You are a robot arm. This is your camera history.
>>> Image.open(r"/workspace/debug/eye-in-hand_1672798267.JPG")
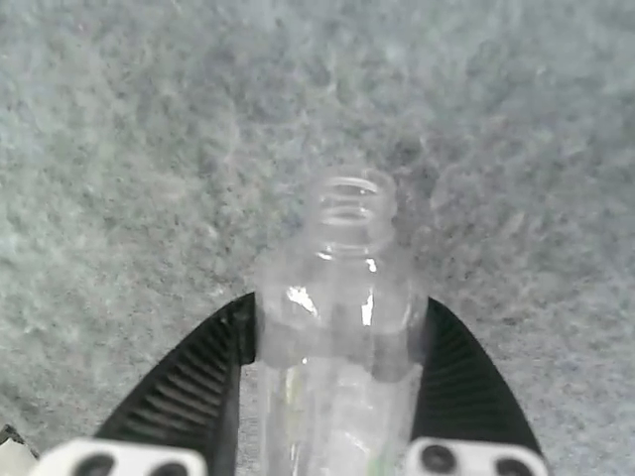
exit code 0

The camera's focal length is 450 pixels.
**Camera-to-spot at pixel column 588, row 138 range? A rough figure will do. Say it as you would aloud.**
eleven centimetres

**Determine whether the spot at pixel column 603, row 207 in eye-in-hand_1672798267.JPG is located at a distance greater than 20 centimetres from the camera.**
no

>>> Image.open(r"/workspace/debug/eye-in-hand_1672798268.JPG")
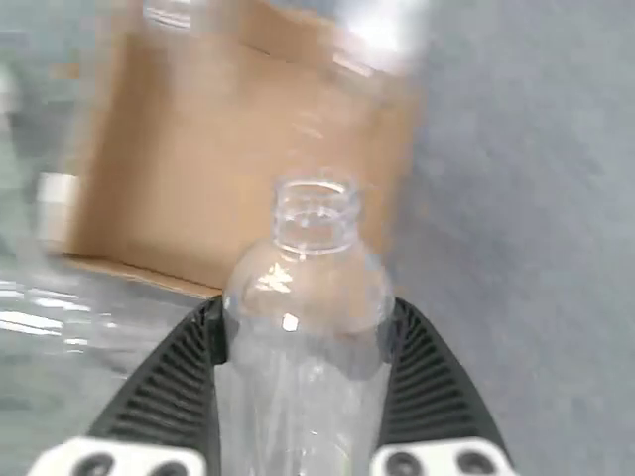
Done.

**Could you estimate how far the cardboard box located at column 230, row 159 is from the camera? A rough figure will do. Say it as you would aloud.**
twenty-nine centimetres

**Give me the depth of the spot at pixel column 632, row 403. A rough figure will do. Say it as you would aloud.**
thirty-one centimetres

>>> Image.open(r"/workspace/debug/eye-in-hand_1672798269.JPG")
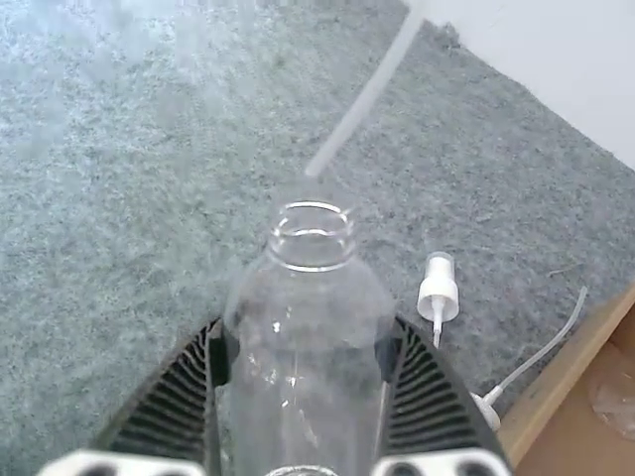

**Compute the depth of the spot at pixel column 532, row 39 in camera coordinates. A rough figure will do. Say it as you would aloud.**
forty-two centimetres

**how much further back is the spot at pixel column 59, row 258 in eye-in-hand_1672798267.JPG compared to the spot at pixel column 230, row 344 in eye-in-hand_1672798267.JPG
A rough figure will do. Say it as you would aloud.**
four centimetres

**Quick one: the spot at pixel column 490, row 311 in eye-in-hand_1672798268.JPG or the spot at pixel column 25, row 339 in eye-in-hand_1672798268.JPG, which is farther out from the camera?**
the spot at pixel column 490, row 311 in eye-in-hand_1672798268.JPG

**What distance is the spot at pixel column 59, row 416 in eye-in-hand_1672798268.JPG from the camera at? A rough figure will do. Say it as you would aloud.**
twenty-six centimetres

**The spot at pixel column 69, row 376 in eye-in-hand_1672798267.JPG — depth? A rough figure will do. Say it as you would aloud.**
eighteen centimetres

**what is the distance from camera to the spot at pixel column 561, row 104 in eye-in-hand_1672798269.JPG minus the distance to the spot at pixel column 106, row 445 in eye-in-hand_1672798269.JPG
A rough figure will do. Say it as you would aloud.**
thirty-four centimetres

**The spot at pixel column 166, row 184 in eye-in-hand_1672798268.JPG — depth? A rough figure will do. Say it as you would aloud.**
twenty-eight centimetres

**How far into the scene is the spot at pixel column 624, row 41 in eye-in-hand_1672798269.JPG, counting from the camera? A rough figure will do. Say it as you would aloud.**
thirty-seven centimetres

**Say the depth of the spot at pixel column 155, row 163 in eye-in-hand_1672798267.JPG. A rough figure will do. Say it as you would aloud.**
thirteen centimetres

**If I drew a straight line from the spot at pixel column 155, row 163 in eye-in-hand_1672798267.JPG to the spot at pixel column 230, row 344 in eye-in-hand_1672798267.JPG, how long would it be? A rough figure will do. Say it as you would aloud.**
six centimetres

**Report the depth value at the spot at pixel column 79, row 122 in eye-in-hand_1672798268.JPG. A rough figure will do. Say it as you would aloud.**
twenty-nine centimetres

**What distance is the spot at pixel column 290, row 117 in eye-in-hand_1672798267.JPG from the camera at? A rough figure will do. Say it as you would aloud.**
eleven centimetres

